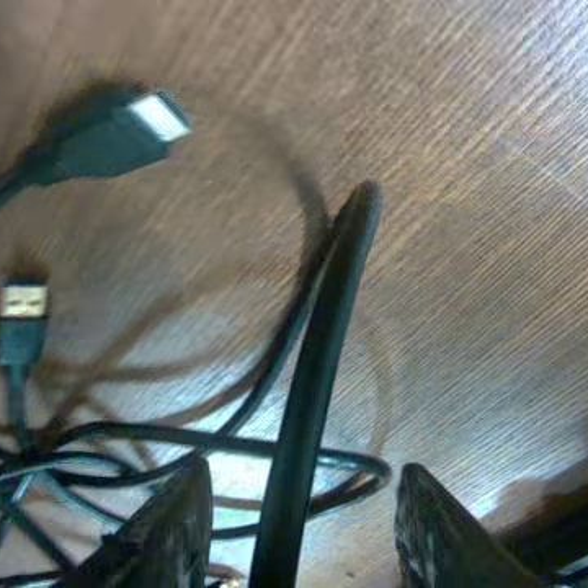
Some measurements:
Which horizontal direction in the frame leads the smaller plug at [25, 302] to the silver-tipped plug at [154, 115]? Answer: right
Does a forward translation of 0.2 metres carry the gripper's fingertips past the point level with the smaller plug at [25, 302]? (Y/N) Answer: Y
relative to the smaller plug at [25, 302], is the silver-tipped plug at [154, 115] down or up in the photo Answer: up
